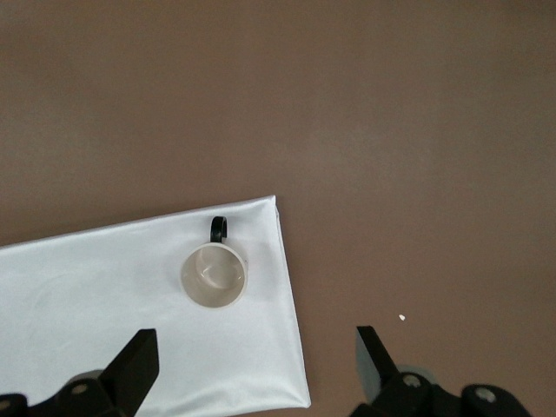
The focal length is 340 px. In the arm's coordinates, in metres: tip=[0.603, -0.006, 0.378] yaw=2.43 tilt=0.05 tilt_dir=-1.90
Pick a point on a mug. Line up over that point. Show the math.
Mug: at (215, 269)
Spot straight below the gripper: (275, 231)
Offset right in the image: about -0.099 m
Offset up in the image: about -0.061 m
Image right, in the arm's axes = (cos(yaw), sin(yaw)) = (cos(2.43), sin(2.43)) = (-0.757, 0.653)
Image up, in the arm's axes = (-sin(yaw), cos(yaw)) = (-0.653, -0.757)
Move = offset right * image right + offset up * image up = -0.099 * (-0.757, 0.653) + (-0.061) * (-0.653, -0.757) = (0.115, -0.018) m
Target = tip + move = (0.603, -0.006) + (0.115, -0.018) = (0.718, -0.024) m
Length of the move = sqrt(0.115^2 + (-0.018)^2) = 0.116 m
Already lined up (within 0.02 m)? 0.116 >= 0.02, so no
